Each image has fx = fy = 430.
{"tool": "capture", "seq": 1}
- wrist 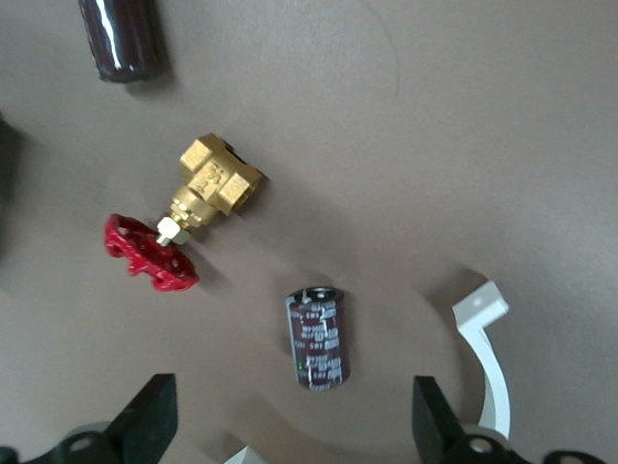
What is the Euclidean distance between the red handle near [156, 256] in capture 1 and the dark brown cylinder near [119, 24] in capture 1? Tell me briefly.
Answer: Close to 4.2 inches.
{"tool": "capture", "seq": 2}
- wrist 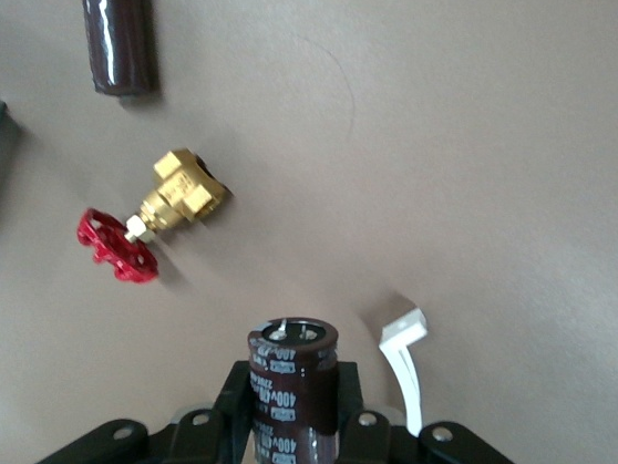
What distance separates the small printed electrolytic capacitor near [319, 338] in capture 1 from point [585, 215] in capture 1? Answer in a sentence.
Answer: I'd say 5.7 inches.
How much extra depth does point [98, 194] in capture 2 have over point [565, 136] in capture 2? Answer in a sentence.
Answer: Depth difference is 2.2 inches.
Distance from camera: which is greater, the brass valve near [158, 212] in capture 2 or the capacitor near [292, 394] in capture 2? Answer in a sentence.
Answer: The brass valve, it's more distant.
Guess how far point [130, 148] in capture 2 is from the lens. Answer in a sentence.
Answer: Point [130, 148] in capture 2 sits about 10.4 inches away.
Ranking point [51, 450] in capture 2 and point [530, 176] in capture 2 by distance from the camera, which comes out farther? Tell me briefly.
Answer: point [51, 450] in capture 2
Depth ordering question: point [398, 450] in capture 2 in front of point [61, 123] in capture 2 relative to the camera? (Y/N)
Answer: Y
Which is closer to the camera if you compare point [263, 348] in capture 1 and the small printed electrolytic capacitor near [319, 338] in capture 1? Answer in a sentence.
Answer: Pretty sure it's the small printed electrolytic capacitor near [319, 338] in capture 1.
